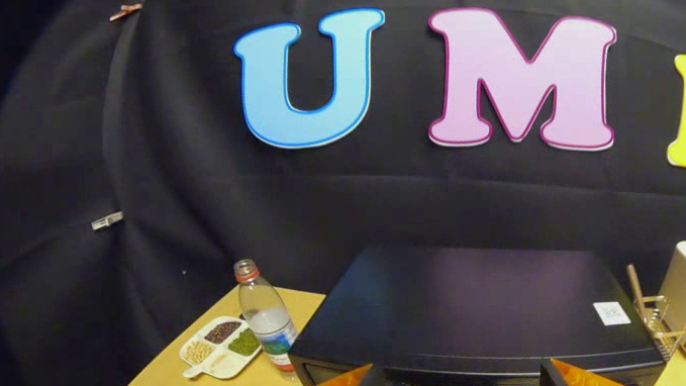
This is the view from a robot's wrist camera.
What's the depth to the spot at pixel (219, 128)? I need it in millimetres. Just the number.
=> 721
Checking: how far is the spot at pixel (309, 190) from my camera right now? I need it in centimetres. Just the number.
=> 68.8
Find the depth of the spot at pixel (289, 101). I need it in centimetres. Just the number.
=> 65.2
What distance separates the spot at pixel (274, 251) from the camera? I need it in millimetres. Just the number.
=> 758
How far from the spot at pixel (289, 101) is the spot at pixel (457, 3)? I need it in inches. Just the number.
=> 15.2
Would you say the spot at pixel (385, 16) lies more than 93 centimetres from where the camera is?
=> No.
